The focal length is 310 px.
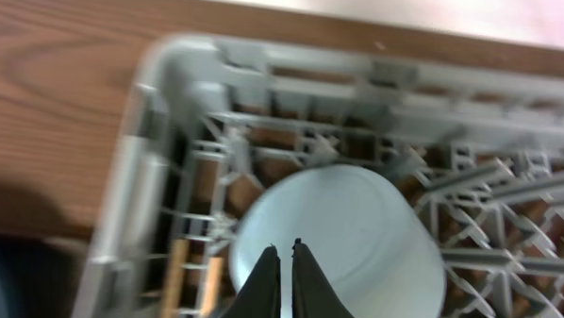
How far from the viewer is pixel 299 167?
26.4 centimetres

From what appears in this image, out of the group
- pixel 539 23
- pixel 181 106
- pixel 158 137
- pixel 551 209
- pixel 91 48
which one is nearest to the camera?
pixel 158 137

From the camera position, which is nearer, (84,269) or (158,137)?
(158,137)

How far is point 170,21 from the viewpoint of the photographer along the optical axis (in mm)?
307

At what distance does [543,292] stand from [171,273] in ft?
0.929

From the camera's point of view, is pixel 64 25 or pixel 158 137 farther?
pixel 64 25

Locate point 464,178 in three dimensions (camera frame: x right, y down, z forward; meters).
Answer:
(0.128, 0.014, 0.215)

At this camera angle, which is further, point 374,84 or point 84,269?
point 84,269

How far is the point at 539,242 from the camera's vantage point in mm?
245

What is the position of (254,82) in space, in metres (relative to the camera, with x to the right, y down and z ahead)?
(-0.020, -0.054, 0.215)

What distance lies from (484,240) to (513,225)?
0.111 feet

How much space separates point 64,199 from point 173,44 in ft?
0.558

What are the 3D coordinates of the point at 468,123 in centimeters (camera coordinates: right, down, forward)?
(13.9, -2.7, 22.8)

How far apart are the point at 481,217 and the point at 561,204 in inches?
2.72

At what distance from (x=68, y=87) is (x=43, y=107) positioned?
2.7 cm

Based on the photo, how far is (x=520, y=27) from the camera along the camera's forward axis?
0.318 meters

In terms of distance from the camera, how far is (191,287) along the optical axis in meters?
0.228

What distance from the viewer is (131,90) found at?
28.5 cm

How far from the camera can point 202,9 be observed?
1.027 ft

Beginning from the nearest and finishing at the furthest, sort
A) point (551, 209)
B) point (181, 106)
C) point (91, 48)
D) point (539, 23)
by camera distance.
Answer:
1. point (181, 106)
2. point (551, 209)
3. point (91, 48)
4. point (539, 23)

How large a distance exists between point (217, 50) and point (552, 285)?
0.300 meters

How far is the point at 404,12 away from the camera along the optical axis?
1.040 ft

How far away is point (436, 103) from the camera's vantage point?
0.220 metres
